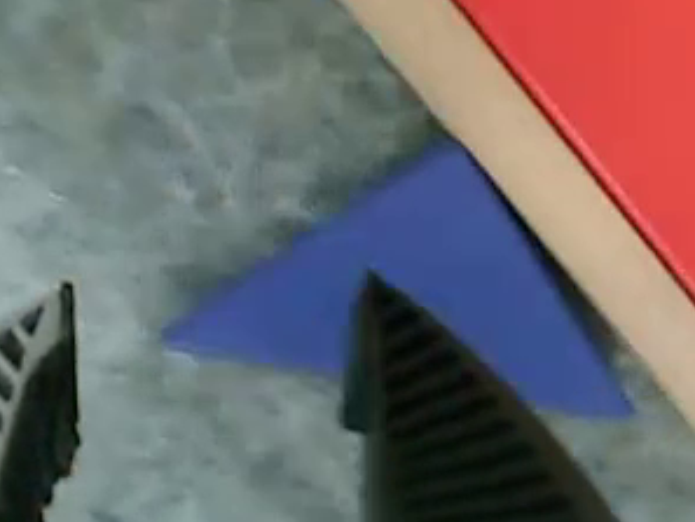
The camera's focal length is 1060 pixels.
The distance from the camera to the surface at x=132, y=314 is 132mm.
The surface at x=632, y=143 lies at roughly 126mm from the camera.
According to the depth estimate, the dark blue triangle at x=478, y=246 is 126mm from the camera.
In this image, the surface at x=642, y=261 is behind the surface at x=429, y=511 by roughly 35mm.
